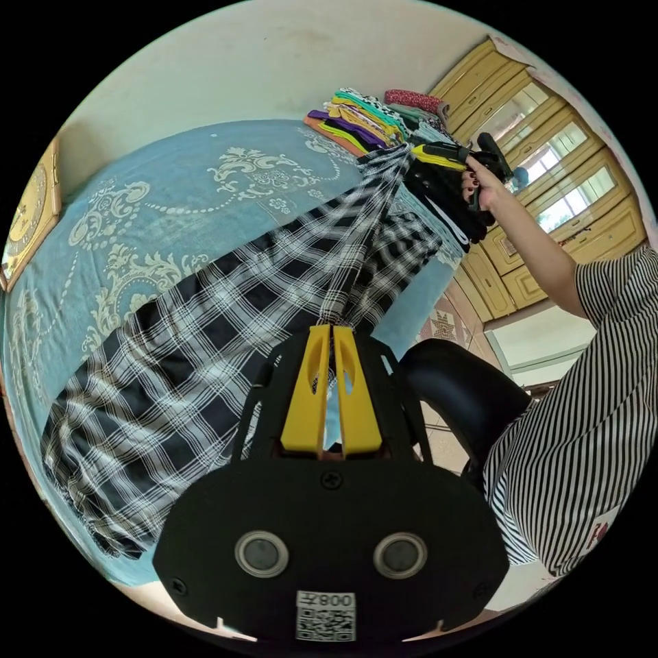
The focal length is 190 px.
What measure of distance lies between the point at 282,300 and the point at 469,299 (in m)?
1.988

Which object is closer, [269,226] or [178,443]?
[178,443]

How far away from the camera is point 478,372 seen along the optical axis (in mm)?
361

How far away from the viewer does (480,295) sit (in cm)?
149.6

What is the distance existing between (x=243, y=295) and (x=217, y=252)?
0.101 m

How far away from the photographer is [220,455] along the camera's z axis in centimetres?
19.2

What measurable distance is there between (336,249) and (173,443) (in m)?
0.415

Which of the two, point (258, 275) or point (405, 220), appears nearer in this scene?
point (258, 275)

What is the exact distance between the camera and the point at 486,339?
1.640 m

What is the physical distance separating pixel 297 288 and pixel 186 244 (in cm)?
22.0

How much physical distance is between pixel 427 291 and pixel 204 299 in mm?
473

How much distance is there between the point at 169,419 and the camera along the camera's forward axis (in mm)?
179

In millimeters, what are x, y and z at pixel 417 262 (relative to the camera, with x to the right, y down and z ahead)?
(215, -182, 441)

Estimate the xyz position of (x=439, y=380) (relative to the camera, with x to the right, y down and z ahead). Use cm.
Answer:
(24.1, 10.2, 38.9)

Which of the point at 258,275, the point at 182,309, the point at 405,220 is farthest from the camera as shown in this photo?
the point at 405,220

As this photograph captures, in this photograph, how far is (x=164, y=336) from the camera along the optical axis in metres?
0.201

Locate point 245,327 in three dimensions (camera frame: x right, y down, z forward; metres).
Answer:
(-0.123, -0.011, 0.261)

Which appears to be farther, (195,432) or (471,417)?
(471,417)

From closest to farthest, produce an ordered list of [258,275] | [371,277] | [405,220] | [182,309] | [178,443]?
[178,443]
[182,309]
[258,275]
[371,277]
[405,220]

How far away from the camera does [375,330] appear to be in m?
0.340

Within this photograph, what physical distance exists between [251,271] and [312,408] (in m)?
0.283

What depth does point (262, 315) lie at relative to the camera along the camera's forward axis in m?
0.276

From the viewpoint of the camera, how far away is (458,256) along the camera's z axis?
23.15 inches
